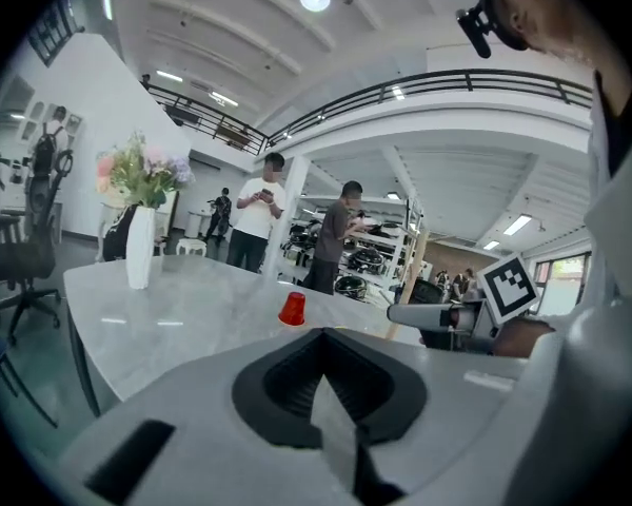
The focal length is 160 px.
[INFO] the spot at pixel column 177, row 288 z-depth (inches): 15
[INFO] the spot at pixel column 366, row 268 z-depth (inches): 65
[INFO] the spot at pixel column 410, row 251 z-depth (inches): 71
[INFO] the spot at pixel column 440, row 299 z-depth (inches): 44
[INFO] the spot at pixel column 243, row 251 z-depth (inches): 64
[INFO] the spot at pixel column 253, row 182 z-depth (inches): 62
